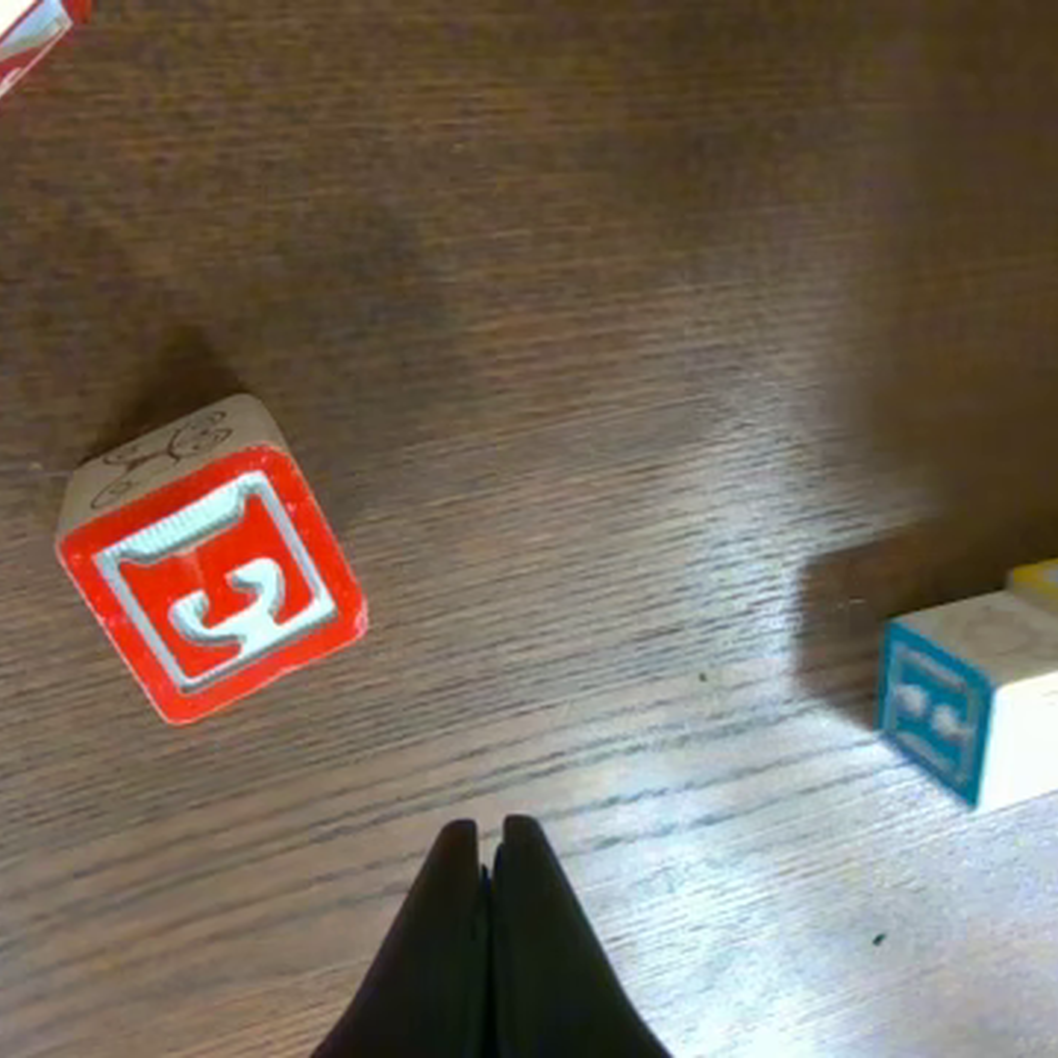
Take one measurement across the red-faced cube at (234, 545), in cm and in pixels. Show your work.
Physical span ≈ 3.0 cm
Endpoints: (98, 614), (316, 505)
Span in the image = √((316 - 98)² + (614 - 505)²) = 244 px
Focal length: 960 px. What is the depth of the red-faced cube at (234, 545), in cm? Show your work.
Depth = focal length × physical span / span in the image = 960 × 3.0 / 244 = 11.8 cm
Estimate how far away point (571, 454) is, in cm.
16.5
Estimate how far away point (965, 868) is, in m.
0.237
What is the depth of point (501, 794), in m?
0.183
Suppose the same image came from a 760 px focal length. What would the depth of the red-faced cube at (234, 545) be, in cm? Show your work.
Depth = focal length × physical span / span in the image = 760 × 3.0 / 244 = 9.3 cm
